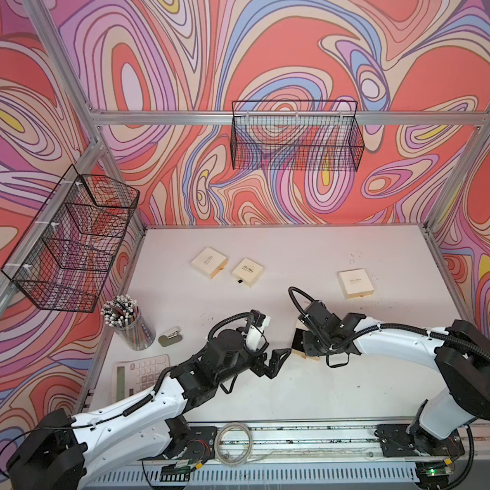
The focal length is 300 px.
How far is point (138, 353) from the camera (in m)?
0.889
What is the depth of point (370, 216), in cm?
124.1
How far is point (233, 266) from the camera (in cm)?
107.2
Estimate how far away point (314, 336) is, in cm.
80.3
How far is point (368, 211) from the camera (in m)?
1.218
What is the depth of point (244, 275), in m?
1.030
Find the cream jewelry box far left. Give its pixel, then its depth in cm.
(210, 261), 106.5 cm
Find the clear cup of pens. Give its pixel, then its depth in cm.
(123, 315), 77.6 cm
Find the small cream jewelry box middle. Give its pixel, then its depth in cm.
(247, 271), 104.3 cm
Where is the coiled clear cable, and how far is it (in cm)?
(247, 432), 74.7 cm
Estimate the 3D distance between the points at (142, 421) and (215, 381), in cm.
15.3
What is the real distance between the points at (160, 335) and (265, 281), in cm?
37.7
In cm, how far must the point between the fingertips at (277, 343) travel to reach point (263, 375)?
10.5
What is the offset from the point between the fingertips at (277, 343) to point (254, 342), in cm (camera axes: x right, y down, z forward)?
-5.5, -3.1, -9.4
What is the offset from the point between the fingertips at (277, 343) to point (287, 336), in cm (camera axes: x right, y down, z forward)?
3.3, 1.5, 12.8
